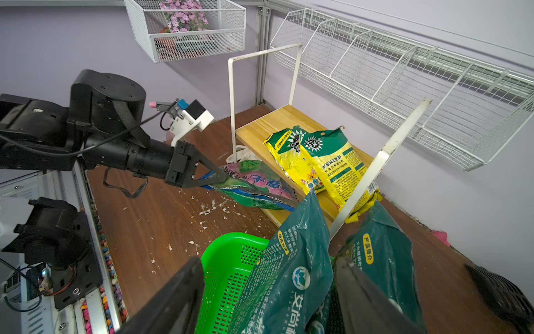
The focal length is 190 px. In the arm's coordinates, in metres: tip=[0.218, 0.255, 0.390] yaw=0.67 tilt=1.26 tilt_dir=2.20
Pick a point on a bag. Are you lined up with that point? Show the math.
Bag: at (288, 284)
Where the gripper would land if lowered straight down: (254, 314)
Offset right in the picture ≈ 0.032 m
Offset up in the picture ≈ 0.022 m
Picture right, in the arm's axes = (cos(yaw), sin(yaw)) = (cos(0.67), sin(0.67)) = (0.784, 0.621)
Picture up, in the arm's axes = (-sin(yaw), cos(yaw)) = (-0.621, 0.784)
Move = offset right · picture right + offset up · picture up = 0.032 · (0.784, 0.621) + 0.022 · (-0.621, 0.784) = (0.011, 0.037) m
Goal = tip + move = (0.218, 0.255) + (0.011, 0.037) = (0.229, 0.292) m
Length of the move = √(0.011² + 0.037²) = 0.039 m
Lined up (within 0.02 m)? 0.039 ≥ 0.02, so no
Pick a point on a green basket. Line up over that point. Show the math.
Green basket: at (230, 256)
Where the gripper would land if lowered straight down: (254, 314)
Offset right in the picture ≈ -0.045 m
Offset up in the picture ≈ 0.124 m
Picture right, in the arm's axes = (cos(yaw), sin(yaw)) = (cos(0.67), sin(0.67)) = (0.784, 0.621)
Picture up, in the arm's axes = (-sin(yaw), cos(yaw)) = (-0.621, 0.784)
Move = offset right · picture right + offset up · picture up = -0.045 · (0.784, 0.621) + 0.124 · (-0.621, 0.784) = (-0.112, 0.069) m
Goal = tip + move = (0.218, 0.255) + (-0.112, 0.069) = (0.106, 0.324) m
Length of the move = √((-0.112)² + 0.069²) = 0.132 m
Lined up before moving (within 0.02 m)? 0.132 ≥ 0.02, so no
